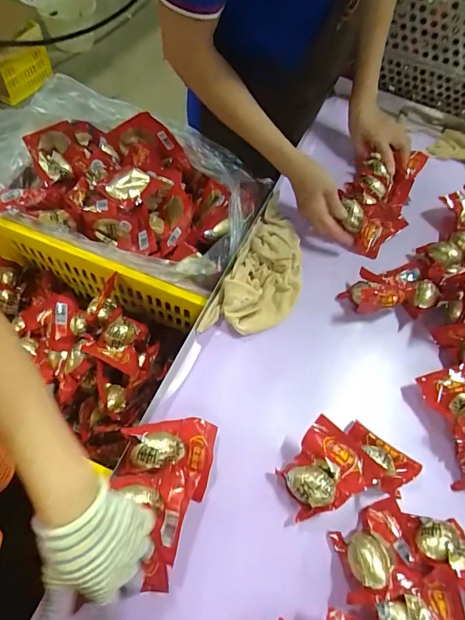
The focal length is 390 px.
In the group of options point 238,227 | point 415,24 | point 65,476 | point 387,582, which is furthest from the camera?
point 415,24

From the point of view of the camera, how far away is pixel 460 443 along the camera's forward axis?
526 mm

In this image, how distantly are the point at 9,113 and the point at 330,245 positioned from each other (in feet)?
2.125

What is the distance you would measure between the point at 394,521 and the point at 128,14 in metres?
2.207

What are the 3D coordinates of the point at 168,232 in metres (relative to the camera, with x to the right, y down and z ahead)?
(-0.124, -0.151, 0.763)

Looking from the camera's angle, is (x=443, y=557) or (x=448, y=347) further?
(x=448, y=347)

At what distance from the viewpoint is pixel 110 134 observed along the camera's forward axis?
0.800m

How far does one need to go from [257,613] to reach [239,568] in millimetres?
47

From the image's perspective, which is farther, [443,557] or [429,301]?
[429,301]

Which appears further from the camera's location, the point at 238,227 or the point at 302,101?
the point at 302,101

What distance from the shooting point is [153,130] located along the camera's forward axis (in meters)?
0.764

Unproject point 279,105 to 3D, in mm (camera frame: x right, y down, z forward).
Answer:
(101, -443, 851)

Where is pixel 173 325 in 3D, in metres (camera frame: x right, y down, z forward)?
(-0.117, 0.031, 0.777)

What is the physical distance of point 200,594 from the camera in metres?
0.450

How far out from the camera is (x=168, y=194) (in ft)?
2.509

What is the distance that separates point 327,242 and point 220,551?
0.500m

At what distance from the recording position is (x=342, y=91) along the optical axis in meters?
0.921

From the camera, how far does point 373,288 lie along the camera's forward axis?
0.607 meters

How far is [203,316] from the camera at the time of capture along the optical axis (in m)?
0.598

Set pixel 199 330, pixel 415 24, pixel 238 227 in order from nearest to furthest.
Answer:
1. pixel 199 330
2. pixel 238 227
3. pixel 415 24

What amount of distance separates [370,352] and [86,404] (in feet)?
1.539

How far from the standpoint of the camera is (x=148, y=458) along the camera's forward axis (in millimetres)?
470

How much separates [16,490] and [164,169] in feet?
2.250
